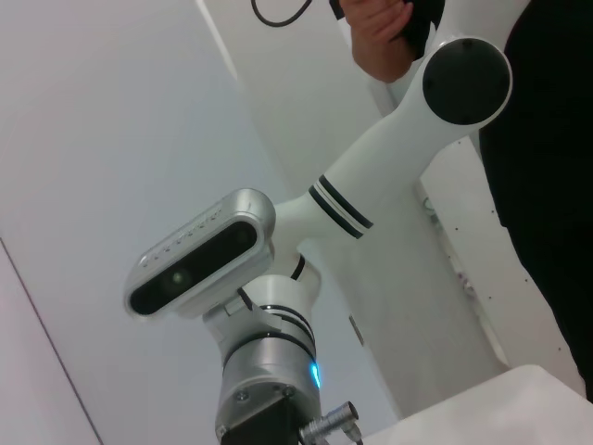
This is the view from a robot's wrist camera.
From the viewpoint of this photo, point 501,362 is 212.9 cm away.
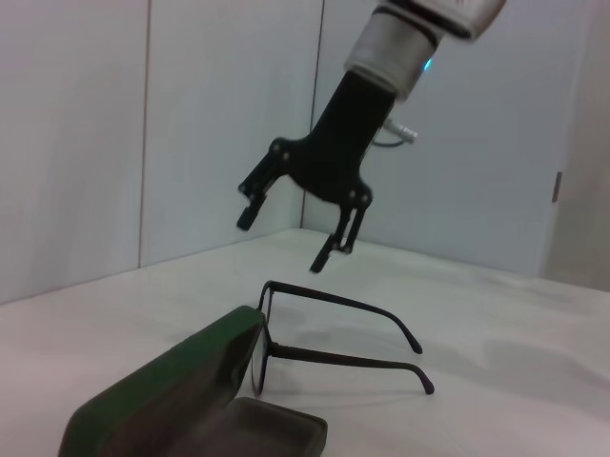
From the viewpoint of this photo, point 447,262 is 87.1 cm away.
